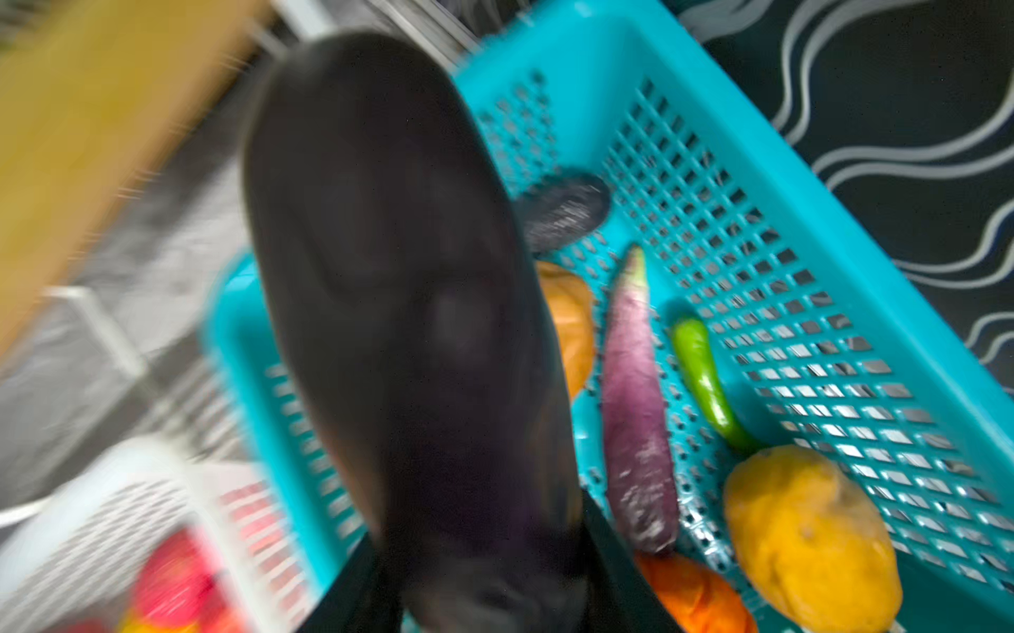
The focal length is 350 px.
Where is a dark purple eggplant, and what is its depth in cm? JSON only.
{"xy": [561, 209], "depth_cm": 22.2}
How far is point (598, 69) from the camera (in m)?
0.177
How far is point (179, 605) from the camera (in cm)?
23.1
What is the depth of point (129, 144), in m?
0.134
